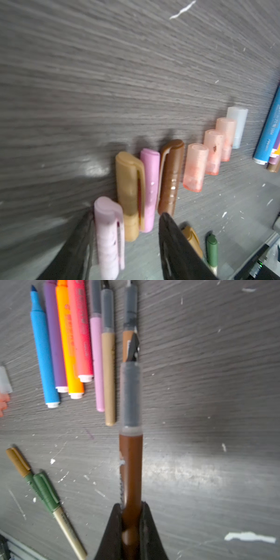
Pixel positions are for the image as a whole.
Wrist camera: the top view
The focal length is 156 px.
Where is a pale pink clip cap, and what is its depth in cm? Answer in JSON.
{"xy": [108, 237], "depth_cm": 9.2}
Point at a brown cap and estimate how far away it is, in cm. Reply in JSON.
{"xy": [170, 174], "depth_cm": 11.1}
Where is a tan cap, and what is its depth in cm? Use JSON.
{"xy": [128, 189], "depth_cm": 9.1}
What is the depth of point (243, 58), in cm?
14.0
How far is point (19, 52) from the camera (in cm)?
5.8
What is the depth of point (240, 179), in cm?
21.8
